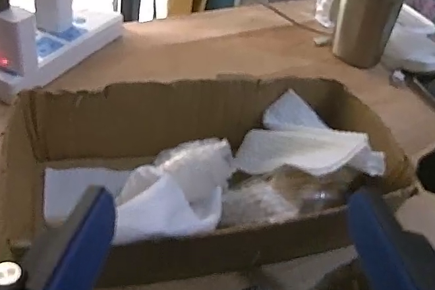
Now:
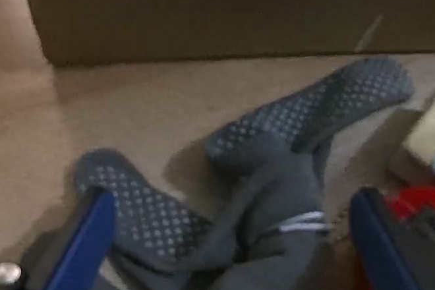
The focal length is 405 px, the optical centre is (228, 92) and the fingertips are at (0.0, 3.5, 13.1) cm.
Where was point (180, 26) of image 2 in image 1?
[120, 274]
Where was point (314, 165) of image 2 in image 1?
out of view
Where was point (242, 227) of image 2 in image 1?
out of view
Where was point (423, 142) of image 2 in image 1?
out of view
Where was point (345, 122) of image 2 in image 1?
out of view
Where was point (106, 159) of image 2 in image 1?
out of view
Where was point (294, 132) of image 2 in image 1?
out of view
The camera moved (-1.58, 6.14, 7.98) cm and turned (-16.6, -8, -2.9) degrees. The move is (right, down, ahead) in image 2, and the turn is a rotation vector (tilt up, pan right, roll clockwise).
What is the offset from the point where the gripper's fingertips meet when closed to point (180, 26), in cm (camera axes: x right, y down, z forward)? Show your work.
Same point in image 1: (120, 274)
Lens distortion: too large to triangulate
Depth ≈ 15.6 cm
Right of the camera = (x − centre x) × depth / focal length = (180 − 228) × 15.6 / 405 = -1.8 cm
Down from the camera = (y − centre y) × depth / focal length = (26 − 92) × 15.6 / 405 = -2.5 cm
From the fingertips = (right, down, depth) − fingertips = (-1.8, -2.5, 15.6) − (0.0, 3.5, 13.1) = (-1.8, -6.0, 2.5) cm
If I closed now, would that point be between the fingertips? no
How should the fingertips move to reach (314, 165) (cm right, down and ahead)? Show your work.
Same point in image 1: out of view, so can't triangulate
Depth ≈ 12.9 cm
Right of the camera = (x − centre x) × depth / focal length = (314 − 228) × 12.9 / 405 = 2.7 cm
Down from the camera = (y − centre y) × depth / focal length = (165 − 92) × 12.9 / 405 = 2.3 cm
From the fingertips = (right, down, depth) − fingertips = (2.7, 2.3, 12.9) − (0.0, 3.5, 13.1) = (2.7, -1.2, -0.2) cm
If I closed now, would that point be between the fingertips? maybe
